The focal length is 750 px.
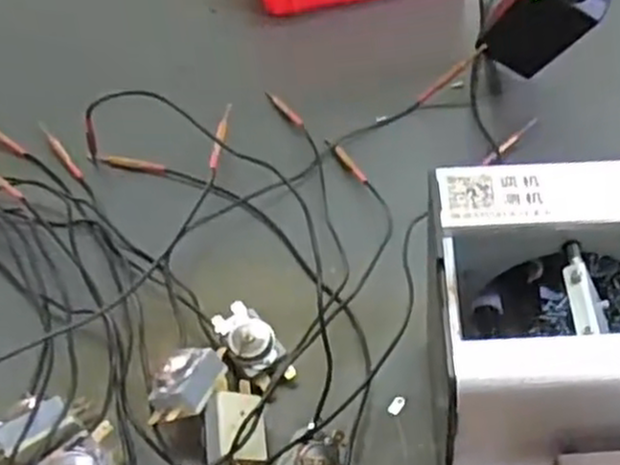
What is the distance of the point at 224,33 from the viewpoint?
709mm

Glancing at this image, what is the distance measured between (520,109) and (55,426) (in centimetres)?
39.9

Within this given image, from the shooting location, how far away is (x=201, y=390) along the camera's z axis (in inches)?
16.20

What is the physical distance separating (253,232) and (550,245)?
0.24m

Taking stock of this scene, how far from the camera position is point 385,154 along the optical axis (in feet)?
1.84

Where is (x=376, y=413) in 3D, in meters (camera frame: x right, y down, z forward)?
(0.039, 0.107, 0.430)

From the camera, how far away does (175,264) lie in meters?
0.49

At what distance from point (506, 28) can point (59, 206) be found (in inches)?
13.36

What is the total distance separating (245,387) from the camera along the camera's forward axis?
43.0 cm

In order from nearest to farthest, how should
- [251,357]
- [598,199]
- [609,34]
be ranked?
[598,199], [251,357], [609,34]

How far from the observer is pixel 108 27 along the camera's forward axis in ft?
2.52

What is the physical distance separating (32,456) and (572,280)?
0.968 feet

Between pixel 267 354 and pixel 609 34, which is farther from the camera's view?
pixel 609 34

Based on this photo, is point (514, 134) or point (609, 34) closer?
point (514, 134)

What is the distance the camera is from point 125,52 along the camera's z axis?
0.74 meters

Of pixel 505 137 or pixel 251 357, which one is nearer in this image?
pixel 251 357

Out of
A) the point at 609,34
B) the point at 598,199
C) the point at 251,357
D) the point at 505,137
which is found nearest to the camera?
the point at 598,199

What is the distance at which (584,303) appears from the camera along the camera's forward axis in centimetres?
30.7

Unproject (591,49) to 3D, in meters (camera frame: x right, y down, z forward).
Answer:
(0.236, -0.152, 0.622)

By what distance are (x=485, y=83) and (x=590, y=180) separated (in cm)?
29.9

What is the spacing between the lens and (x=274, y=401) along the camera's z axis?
442 mm

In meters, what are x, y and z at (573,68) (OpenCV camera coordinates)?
(0.216, -0.133, 0.609)

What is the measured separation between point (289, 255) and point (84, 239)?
13.9 cm
